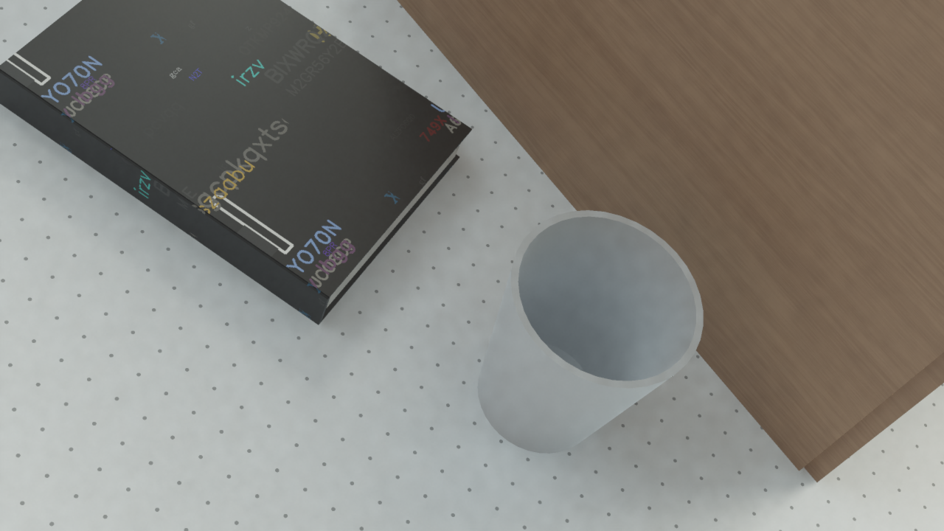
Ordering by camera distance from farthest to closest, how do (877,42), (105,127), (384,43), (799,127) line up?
(384,43), (105,127), (799,127), (877,42)

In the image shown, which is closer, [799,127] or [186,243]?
[799,127]

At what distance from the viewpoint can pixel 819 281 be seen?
1.761ft

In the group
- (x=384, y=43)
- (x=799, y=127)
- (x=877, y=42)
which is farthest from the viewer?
(x=384, y=43)

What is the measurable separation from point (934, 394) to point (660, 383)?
8.37 inches

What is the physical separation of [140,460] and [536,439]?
161 millimetres

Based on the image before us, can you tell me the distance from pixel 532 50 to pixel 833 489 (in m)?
0.24

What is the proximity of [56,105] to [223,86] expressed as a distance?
0.240 feet

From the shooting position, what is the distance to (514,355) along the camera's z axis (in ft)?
1.68

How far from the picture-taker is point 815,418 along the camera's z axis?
1.886ft

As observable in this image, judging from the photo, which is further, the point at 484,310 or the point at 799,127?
the point at 484,310

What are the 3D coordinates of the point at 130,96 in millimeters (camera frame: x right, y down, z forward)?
(-150, -74, 578)

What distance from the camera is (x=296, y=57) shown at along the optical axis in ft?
2.02

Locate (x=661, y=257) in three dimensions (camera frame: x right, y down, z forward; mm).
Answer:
(77, -3, 532)

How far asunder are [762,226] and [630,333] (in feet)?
0.23

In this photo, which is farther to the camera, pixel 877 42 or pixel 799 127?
pixel 799 127

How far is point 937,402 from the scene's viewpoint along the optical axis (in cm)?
64.1

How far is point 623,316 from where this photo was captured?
1.839ft

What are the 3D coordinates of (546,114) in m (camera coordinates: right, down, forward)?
(0.035, -0.072, 0.628)

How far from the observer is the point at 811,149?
50.9 centimetres

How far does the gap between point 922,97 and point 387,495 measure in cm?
25.8

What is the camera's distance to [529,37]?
2.010 ft

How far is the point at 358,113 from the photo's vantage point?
607 mm
